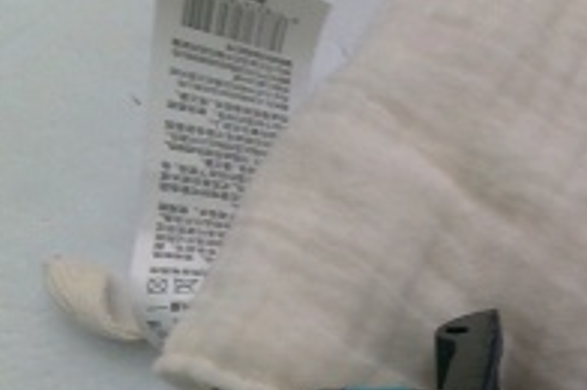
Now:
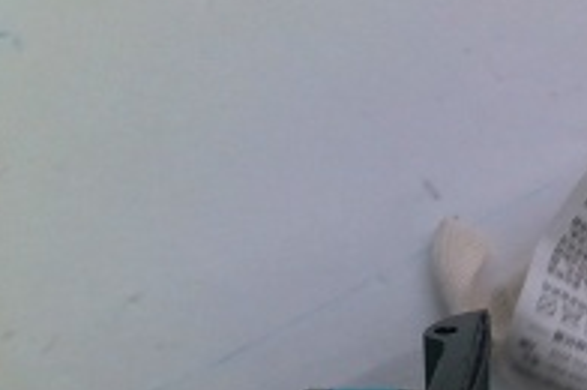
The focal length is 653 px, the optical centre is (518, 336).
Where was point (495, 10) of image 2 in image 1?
out of view
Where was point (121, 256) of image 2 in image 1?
out of view
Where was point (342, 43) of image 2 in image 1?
out of view
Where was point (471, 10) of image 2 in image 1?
out of view
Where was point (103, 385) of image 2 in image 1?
out of view
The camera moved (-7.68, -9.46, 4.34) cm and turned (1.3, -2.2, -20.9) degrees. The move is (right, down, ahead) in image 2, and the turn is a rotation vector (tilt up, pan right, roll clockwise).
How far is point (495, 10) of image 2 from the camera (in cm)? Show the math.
Same point in image 1: out of view, so can't triangulate
Estimated depth ≈ 16.4 cm
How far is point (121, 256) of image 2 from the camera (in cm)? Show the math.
Same point in image 1: out of view, so can't triangulate
Estimated depth ≈ 11.9 cm
